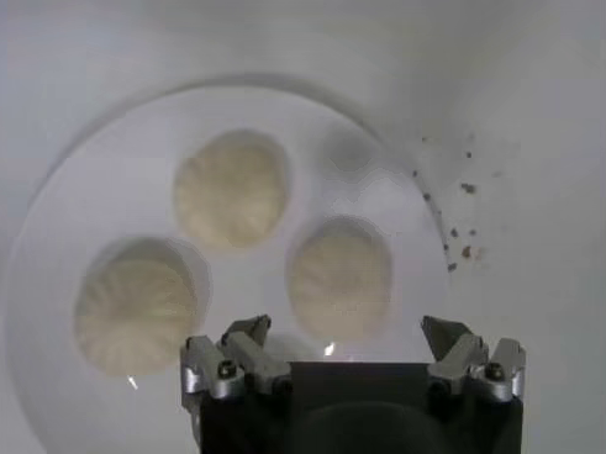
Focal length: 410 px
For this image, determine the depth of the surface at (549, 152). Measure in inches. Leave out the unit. 13.7
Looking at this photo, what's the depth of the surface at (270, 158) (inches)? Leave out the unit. 12.5
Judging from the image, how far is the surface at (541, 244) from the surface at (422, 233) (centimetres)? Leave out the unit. 11.6
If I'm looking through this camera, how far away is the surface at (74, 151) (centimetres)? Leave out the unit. 28.9
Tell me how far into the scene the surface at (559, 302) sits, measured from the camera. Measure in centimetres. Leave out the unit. 34.3
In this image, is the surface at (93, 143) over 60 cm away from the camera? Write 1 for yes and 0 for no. 0
